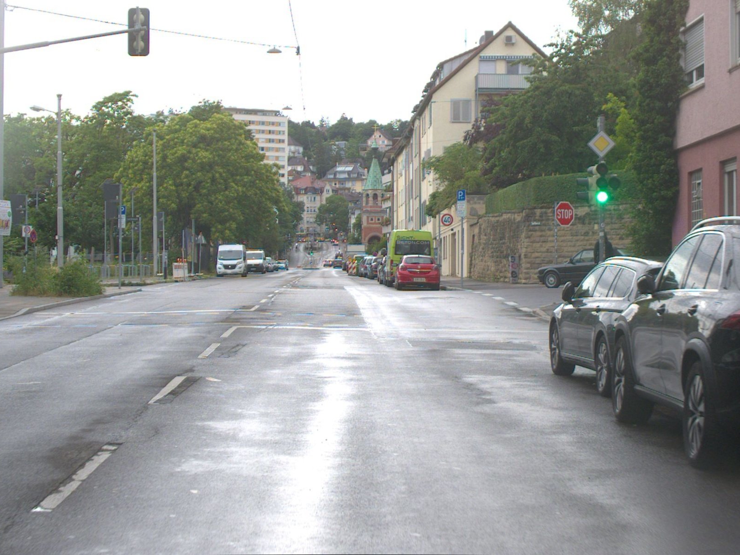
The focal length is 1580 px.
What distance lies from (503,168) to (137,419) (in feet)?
213

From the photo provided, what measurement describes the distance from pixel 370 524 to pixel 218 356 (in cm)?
1248

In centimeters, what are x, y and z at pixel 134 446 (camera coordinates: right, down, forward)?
(-173, 123, 1162)

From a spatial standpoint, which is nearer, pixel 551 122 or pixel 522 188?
pixel 551 122

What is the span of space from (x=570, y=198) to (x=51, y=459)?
51.3m

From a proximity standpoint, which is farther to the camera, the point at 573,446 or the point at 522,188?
the point at 522,188

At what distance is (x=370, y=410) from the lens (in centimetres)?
1460

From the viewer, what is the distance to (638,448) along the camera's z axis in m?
12.3

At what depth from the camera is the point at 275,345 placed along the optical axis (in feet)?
77.0

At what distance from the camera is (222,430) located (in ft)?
42.7

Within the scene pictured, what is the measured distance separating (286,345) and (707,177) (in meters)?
13.5

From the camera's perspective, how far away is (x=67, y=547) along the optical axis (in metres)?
7.85

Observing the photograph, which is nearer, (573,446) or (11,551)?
(11,551)

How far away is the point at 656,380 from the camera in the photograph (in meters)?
13.6

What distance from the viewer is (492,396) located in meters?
16.6

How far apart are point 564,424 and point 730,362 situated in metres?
3.73

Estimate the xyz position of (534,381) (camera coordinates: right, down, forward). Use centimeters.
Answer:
(189, 118, 1824)

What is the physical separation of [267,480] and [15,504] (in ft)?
5.85

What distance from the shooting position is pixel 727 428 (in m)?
10.8

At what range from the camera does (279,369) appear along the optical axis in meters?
18.9

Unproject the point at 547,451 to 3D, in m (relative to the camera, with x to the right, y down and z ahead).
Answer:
(1.36, 1.32, 12.13)

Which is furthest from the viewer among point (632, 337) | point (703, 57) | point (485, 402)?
point (703, 57)

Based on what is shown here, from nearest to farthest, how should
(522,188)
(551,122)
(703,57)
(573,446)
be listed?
(573,446), (703,57), (551,122), (522,188)
